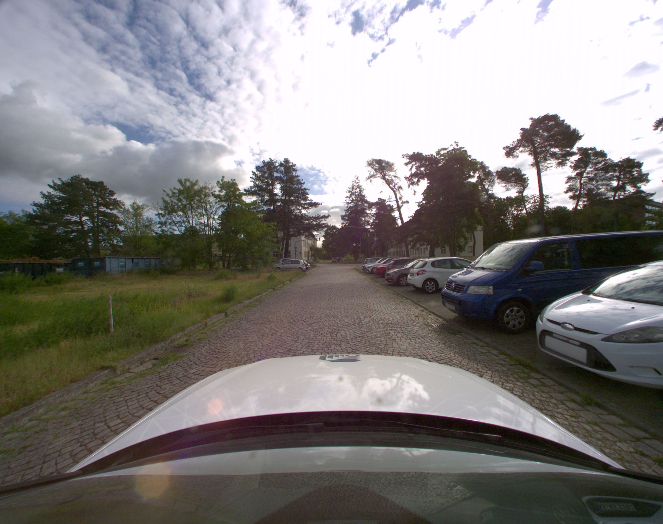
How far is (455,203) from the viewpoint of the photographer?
2740 centimetres

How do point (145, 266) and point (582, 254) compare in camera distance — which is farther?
point (145, 266)

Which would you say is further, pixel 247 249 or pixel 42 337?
pixel 247 249

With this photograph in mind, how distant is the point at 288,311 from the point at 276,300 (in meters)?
2.36

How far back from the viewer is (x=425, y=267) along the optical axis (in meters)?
10.6

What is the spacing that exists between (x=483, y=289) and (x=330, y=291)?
698 cm

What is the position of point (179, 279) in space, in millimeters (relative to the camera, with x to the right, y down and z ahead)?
(-12113, 1469, 19176)

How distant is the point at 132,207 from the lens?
51.0 meters

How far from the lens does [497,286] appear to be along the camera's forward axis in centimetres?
501

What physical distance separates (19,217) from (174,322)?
78.4m

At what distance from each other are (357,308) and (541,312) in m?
4.41

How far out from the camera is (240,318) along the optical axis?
6838mm

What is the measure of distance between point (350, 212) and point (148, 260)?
2048 inches

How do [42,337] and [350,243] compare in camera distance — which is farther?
[350,243]

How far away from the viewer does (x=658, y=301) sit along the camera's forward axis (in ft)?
9.74

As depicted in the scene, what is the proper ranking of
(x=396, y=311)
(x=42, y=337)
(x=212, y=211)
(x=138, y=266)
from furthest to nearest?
(x=212, y=211) > (x=138, y=266) > (x=396, y=311) > (x=42, y=337)

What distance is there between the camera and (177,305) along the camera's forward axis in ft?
25.6

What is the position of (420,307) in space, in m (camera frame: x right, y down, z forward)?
(2.69, 1.48, 7.91)

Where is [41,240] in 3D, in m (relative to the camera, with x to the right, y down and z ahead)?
(-52.97, -3.57, 44.51)

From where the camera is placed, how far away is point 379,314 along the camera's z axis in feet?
21.4

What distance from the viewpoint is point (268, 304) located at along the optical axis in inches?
344

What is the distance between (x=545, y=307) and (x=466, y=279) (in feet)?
5.11

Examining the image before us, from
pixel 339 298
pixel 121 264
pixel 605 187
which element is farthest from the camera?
pixel 605 187
